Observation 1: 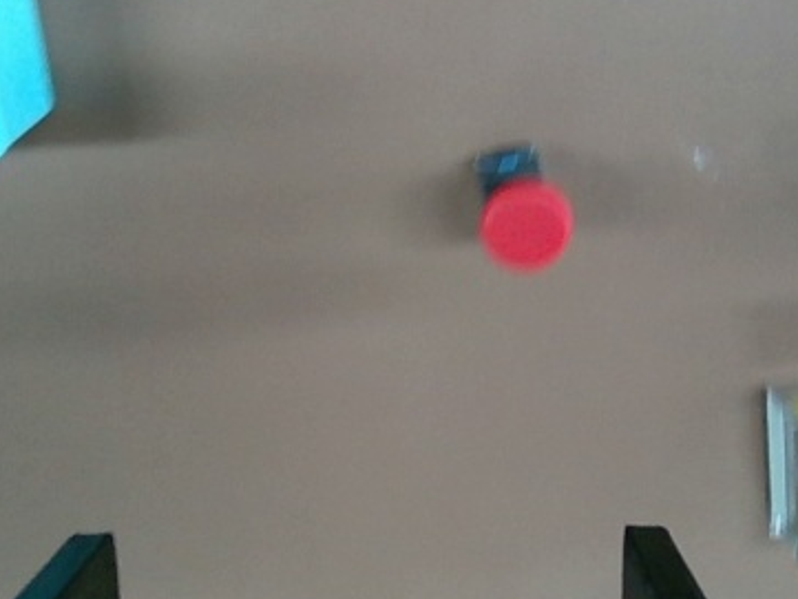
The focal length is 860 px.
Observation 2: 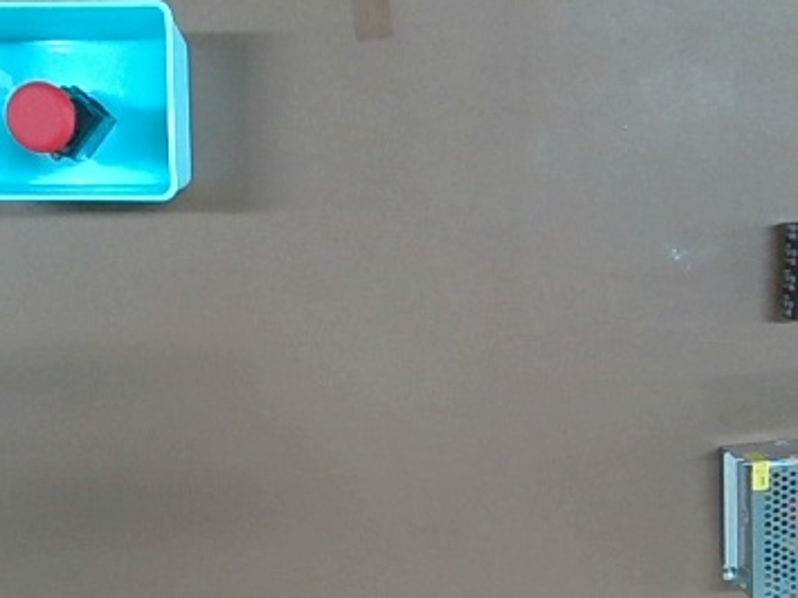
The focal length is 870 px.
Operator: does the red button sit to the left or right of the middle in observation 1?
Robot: Right
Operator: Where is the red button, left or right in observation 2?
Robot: Left
